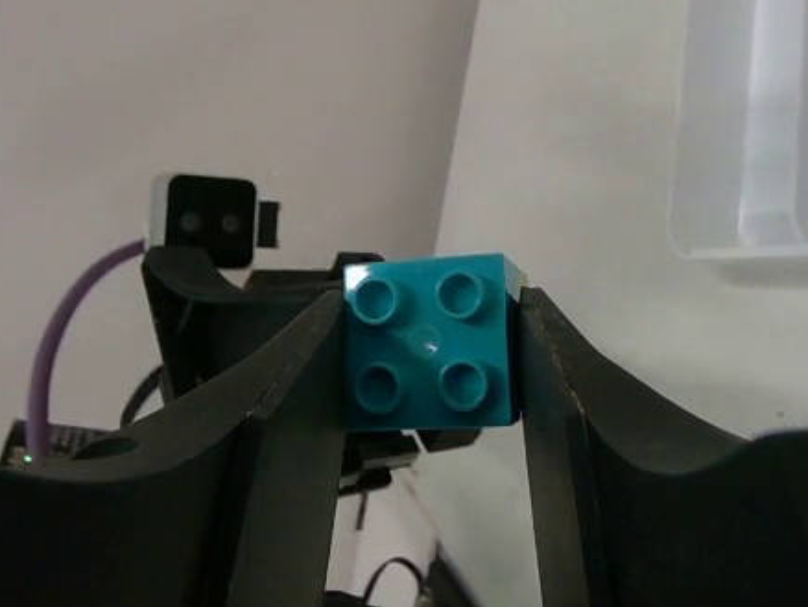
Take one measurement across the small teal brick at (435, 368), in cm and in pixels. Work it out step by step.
True span ≈ 3.0 cm
Edge pixels: (432, 258), (437, 428)
Span in pixels = √((437 − 432)² + (428 − 258)²) = 170 px
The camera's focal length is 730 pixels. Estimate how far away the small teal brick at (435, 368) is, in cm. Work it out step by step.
Distance from the camera = focal length × true span / span in pixels = 730 × 3.0 / 170 = 12.9 cm
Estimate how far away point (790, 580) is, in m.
0.033
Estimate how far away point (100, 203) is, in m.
0.681
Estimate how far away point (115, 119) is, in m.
0.680
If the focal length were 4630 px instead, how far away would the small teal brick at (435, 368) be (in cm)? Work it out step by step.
Distance from the camera = focal length × true span / span in pixels = 4630 × 3.0 / 170 = 81.7 cm
